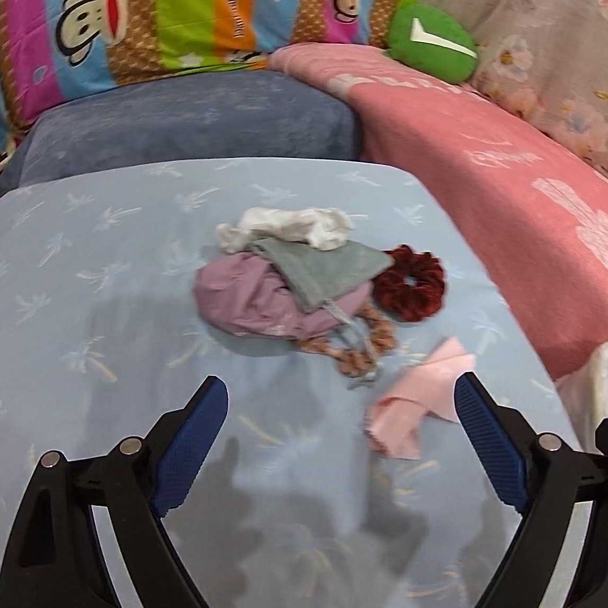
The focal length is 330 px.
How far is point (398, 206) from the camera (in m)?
0.385
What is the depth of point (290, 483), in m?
0.172
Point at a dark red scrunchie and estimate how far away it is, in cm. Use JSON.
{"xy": [414, 299], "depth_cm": 25.9}
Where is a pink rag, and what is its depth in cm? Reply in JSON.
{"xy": [426, 389], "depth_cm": 21.7}
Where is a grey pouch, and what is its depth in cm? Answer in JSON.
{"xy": [318, 278], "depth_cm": 23.3}
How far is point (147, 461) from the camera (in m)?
0.064
